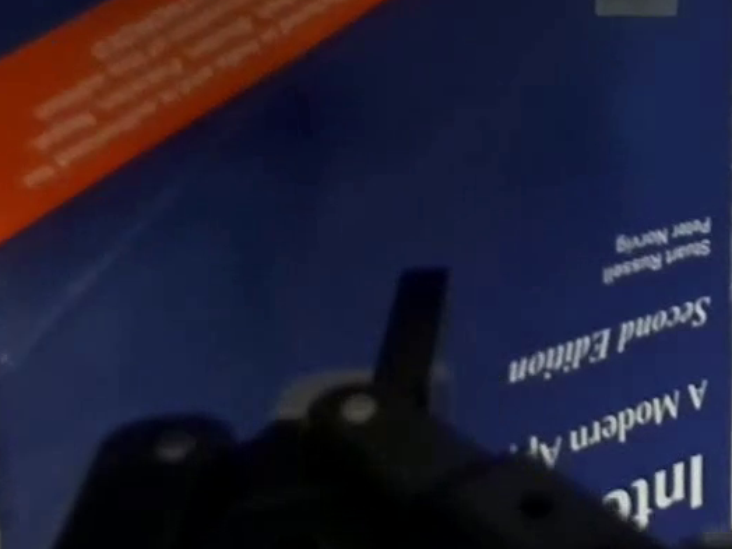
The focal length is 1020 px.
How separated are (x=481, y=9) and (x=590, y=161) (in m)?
0.046

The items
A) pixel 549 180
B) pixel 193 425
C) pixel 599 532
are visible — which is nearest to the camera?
pixel 599 532

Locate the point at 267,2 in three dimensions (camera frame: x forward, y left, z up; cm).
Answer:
(17.7, 1.7, 4.7)

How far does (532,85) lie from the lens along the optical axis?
211 millimetres

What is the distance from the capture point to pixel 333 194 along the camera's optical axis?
194mm

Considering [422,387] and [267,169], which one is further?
[267,169]

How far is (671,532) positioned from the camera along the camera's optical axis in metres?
0.268

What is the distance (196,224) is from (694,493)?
0.524 feet

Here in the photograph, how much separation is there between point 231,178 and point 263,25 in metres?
0.027

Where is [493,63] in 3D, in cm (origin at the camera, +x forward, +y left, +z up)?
(20.4, -2.6, 4.3)

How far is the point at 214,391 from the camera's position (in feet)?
0.634

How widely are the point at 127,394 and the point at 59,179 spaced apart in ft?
0.130

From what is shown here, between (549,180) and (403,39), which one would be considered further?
(549,180)

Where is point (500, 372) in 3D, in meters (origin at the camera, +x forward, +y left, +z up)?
(0.226, -0.030, -0.022)

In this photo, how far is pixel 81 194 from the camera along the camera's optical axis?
17.1 cm

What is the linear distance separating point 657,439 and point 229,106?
143 millimetres

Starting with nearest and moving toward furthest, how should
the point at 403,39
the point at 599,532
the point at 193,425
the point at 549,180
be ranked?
the point at 599,532 < the point at 193,425 < the point at 403,39 < the point at 549,180

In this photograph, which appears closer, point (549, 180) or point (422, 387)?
point (422, 387)

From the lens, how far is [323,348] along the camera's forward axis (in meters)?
0.202

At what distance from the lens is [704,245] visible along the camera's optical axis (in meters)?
0.248

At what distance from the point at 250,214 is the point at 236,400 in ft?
0.114

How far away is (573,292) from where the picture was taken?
231mm

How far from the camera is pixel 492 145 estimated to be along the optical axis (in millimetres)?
209
